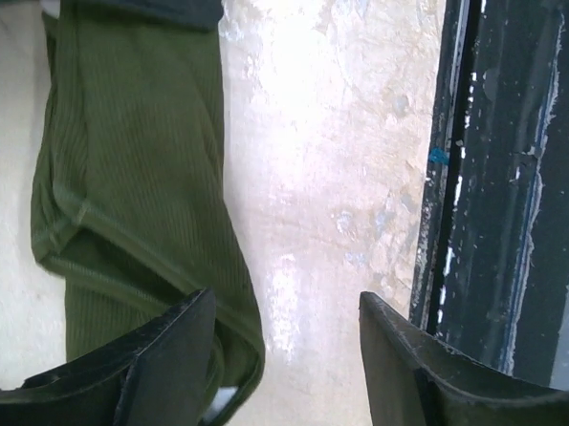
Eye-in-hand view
Question: If the end effector travels 6.1cm straight along where it's pointed, does it stop short of the green cloth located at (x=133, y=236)?
Answer: no

Question: What's the lateral misalignment of the green cloth relative to the jaws (centimetres)? Just the number. Use signs: + is right.
Answer: -6.5

